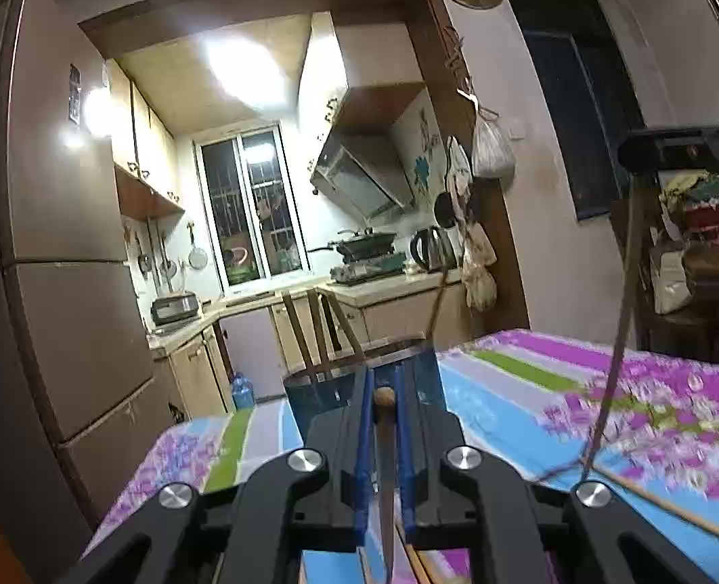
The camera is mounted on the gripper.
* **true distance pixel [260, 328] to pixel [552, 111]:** 2.37 m
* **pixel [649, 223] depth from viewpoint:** 1.62 m
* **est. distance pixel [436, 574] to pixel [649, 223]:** 1.98 m
